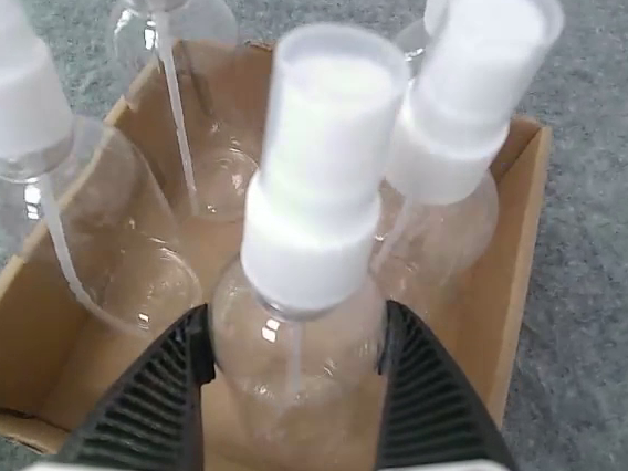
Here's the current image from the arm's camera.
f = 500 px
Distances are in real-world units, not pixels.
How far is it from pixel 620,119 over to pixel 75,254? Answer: 12.0 in.
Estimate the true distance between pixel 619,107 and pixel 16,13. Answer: 12.6 in.
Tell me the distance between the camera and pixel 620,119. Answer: 11.8 in.
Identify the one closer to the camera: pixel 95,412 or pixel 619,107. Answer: Pixel 95,412.
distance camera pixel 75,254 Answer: 6.1 in.
